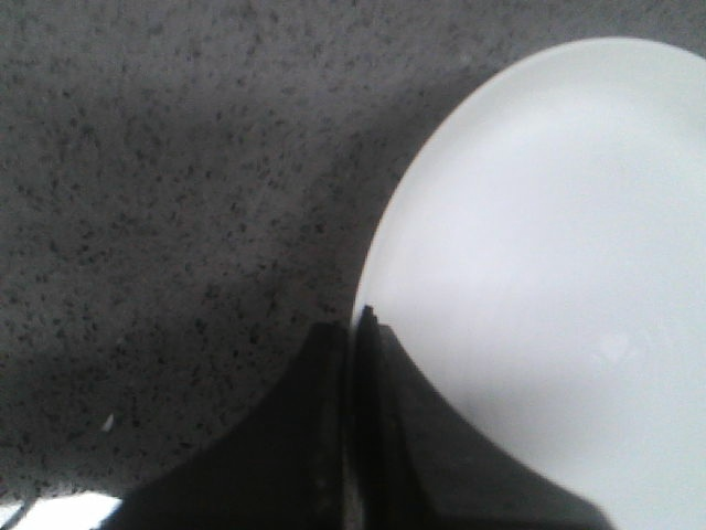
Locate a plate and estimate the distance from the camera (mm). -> (552, 244), 178 mm
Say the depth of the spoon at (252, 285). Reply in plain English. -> I'd need a view that shows the spoon, and this one doesn't.
